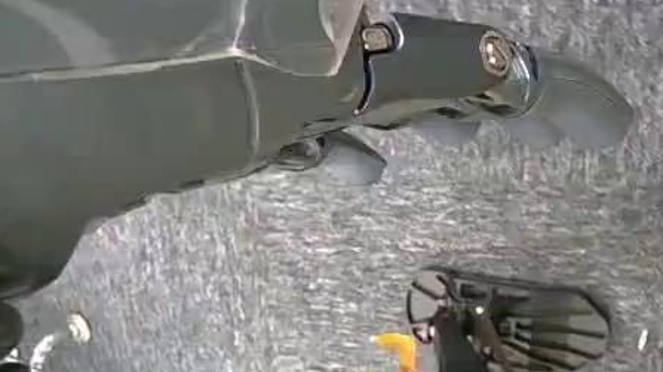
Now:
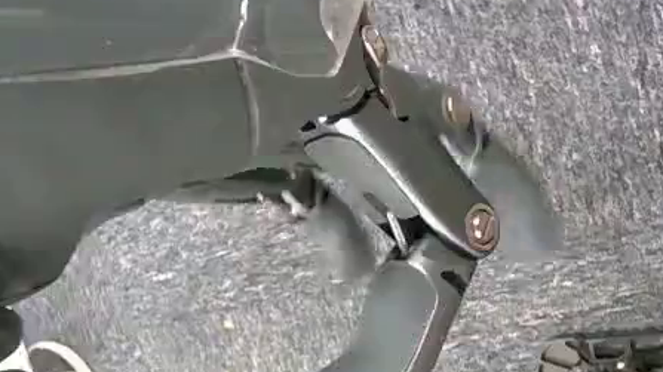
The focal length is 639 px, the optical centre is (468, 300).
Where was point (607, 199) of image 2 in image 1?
[503, 155]
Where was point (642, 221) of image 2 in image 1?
[529, 184]
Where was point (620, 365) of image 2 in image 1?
[479, 309]
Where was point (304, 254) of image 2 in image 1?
hidden
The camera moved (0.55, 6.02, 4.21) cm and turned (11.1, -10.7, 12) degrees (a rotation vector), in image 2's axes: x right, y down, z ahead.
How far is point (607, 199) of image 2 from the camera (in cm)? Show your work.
In image 1: (503, 155)
Lens distortion: small
With the camera's turn undone = (503, 155) rotated by (-11.1, 10.7, -12) degrees = (604, 262)
Shift in y = 262 - 199 = 63 px
Pixels from centre = 262 - 300 = -38 px
Depth = (focal length * move down - pixels from centre * move ahead) / shift = (639 * 6.02 - (-38) * 4.21) / 63 = (3846.78 - (-159.98)) / 63 = 4006.76 / 63 = 63.6 cm
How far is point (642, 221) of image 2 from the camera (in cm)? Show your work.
In image 1: (529, 184)
Lens distortion: small
With the camera's turn undone = (529, 184) rotated by (-11.1, 10.7, -12) degrees = (637, 284)
Shift in y = 284 - 221 = 63 px
Pixels from centre = 284 - 300 = -16 px
Depth = (focal length * move down - pixels from centre * move ahead) / shift = (639 * 6.02 - (-16) * 4.21) / 63 = (3846.78 - (-67.36)) / 63 = 3914.14 / 63 = 62.1 cm
